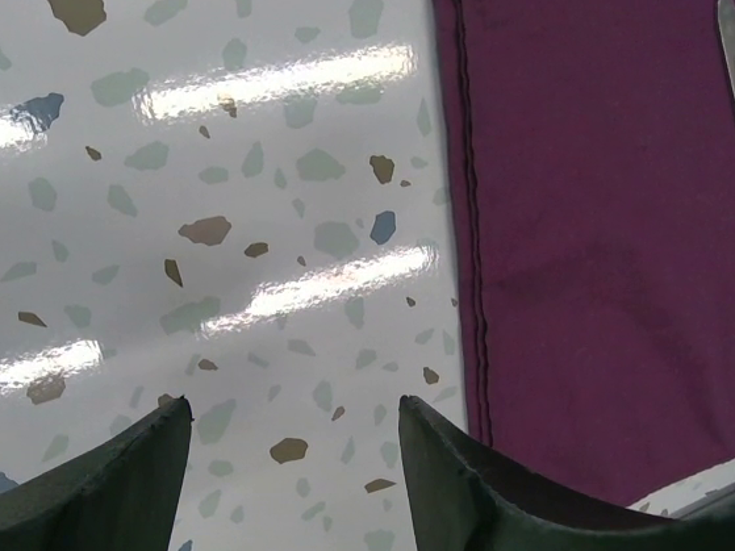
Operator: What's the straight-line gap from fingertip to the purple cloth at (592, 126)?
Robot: 21.4 centimetres.
